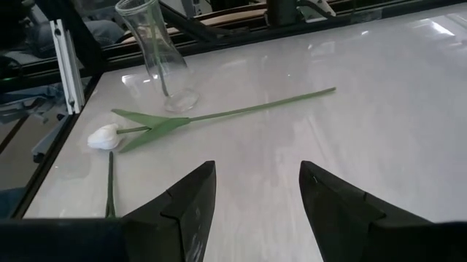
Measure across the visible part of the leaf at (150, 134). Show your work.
Actual size ≈ 8.5 cm
Edges: (124, 147), (184, 118)
Size in the image = sqrt((184 - 124)^2 + (147 - 118)^2) = 67 px
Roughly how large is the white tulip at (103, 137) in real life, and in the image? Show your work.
Actual size ≈ 4.0 cm
Edges: (87, 140), (118, 135)
Size in the image = sqrt((118 - 87)^2 + (140 - 135)^2) = 31 px
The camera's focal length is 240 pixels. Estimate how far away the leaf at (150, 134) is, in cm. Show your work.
Depth = focal length * actual size / size in the image = 240 * 8.5 / 67 = 30.4 cm
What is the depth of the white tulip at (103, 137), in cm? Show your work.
Depth = focal length * actual size / size in the image = 240 * 4.0 / 31 = 31.0 cm
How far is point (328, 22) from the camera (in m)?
0.402
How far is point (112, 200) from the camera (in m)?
0.253
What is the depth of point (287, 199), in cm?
22.4
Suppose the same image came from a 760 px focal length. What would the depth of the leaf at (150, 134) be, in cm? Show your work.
Depth = focal length * actual size / size in the image = 760 * 8.5 / 67 = 96.4 cm
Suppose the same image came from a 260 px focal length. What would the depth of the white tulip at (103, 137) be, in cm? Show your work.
Depth = focal length * actual size / size in the image = 260 * 4.0 / 31 = 33.5 cm
